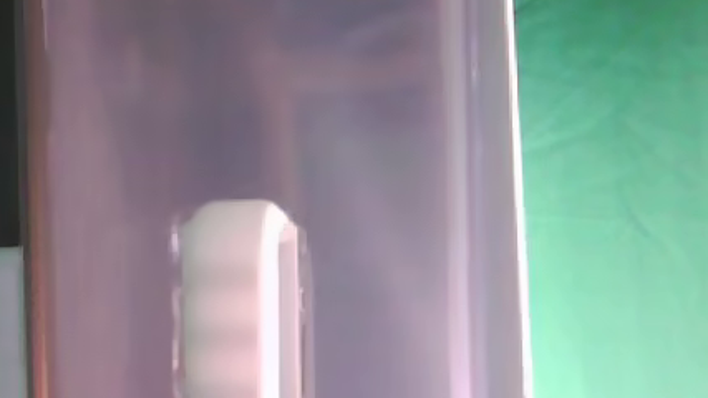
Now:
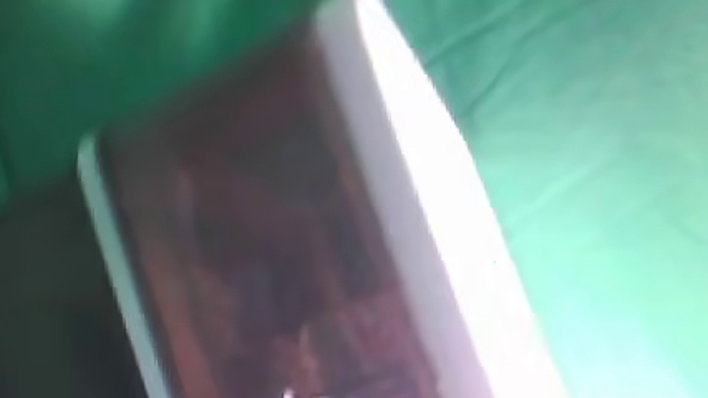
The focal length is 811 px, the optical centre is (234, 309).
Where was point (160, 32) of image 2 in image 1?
out of view
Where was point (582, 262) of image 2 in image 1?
[536, 220]
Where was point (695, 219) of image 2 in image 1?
[649, 211]
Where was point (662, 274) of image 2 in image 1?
[602, 252]
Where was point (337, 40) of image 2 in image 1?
out of view
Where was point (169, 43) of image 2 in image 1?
out of view
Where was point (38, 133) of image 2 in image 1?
out of view
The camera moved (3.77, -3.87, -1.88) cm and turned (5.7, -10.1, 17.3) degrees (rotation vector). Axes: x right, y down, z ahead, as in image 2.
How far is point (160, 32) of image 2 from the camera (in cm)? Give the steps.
Same point in image 1: out of view, so can't triangulate
Depth ≈ 55.0 cm
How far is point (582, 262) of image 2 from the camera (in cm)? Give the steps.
Same point in image 1: (536, 220)
Lens distortion: small
Corrected for the turn = (536, 220) rotated by (-5.7, 10.1, -17.3) degrees = (673, 182)
Disparity in x = 673 − 582 = 91 px
Pixels from centre = 673 − 234 = 439 px
Depth = (focal length × move right − pixels from centre × move ahead) / disparity = (811 × 3.77 − 439 × (-1.88)) / 91 = (3057.47 − (-825.32)) / 91 = 3882.79 / 91 = 42.7 cm
